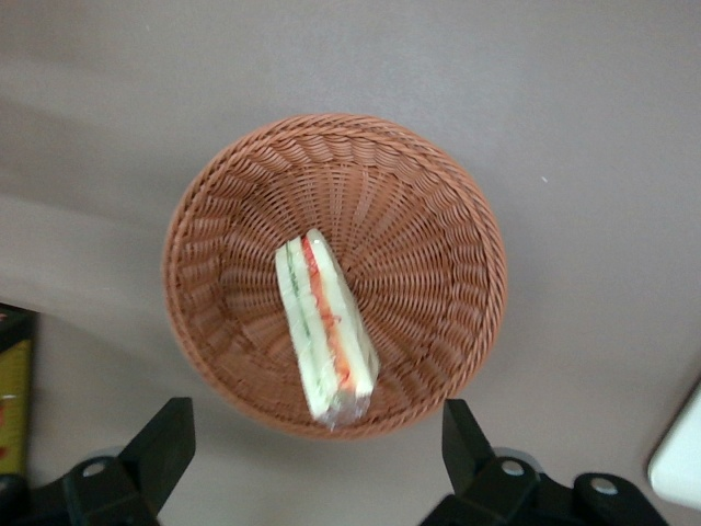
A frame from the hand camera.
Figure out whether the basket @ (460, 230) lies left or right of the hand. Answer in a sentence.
Relative to the end effector, the basket @ (460, 230) falls on the right.

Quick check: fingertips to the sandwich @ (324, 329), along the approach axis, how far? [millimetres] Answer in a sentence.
The sandwich @ (324, 329) lies ahead of the gripper tips, along the gripper axis, by 166 millimetres.

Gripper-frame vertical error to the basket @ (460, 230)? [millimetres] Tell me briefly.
Move 50 millimetres up.

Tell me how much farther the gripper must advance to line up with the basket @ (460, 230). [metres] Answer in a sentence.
The forward distance from the fingertips along the tool axis to the basket @ (460, 230) is 0.217 metres.

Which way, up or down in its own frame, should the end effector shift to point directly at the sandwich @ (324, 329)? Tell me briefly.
You'd move down.

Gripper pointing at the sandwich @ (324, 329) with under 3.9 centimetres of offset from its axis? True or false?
True.

